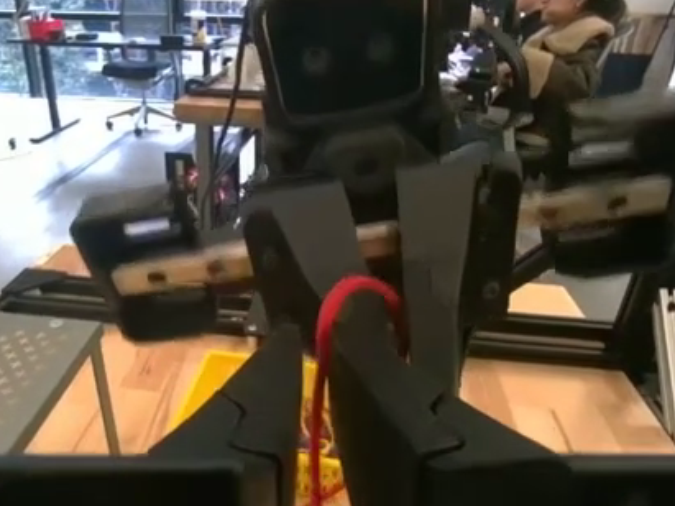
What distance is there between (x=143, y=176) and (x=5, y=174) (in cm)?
95.5

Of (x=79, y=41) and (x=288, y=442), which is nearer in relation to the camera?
(x=288, y=442)

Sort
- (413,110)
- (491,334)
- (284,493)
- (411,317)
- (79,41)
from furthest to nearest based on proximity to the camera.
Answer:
(79,41), (491,334), (413,110), (411,317), (284,493)

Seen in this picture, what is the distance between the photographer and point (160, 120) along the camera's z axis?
14.619 feet

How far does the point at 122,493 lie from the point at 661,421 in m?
0.639

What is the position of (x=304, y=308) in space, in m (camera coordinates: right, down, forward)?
(-0.010, 0.016, 0.151)

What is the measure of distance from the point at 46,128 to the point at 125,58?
86.9cm

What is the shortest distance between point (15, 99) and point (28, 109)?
0.769 ft

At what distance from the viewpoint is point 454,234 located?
13.9 centimetres

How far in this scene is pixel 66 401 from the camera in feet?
1.630

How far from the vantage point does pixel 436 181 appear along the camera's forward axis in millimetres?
144

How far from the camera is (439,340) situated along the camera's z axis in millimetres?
122

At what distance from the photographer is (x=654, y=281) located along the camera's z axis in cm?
58.0

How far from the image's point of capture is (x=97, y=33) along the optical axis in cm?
404.7

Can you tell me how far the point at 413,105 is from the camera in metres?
0.168

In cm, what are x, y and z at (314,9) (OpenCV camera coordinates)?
(-0.7, -6.7, 14.7)

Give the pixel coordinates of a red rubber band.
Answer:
(329, 319)

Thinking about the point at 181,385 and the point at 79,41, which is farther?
the point at 79,41
